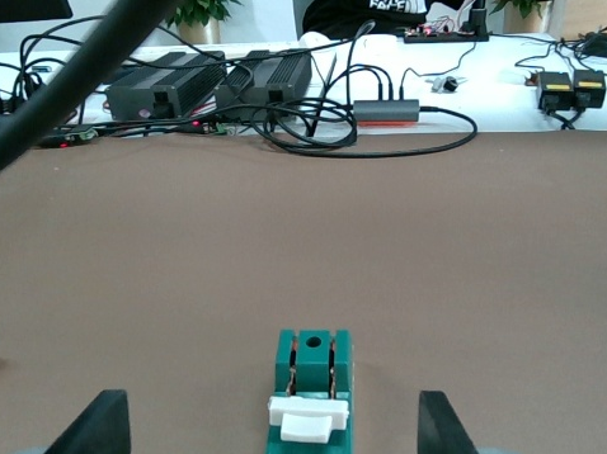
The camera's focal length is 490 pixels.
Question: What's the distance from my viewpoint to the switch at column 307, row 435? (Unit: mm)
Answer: 223 mm

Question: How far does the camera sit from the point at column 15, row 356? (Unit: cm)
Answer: 35.4 cm

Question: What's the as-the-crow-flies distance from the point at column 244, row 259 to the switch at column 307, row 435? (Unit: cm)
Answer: 23.4 cm

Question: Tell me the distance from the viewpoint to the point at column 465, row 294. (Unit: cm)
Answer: 37.7 cm

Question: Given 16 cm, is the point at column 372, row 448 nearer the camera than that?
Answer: no

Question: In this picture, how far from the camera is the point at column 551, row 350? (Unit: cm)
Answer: 32.1 cm

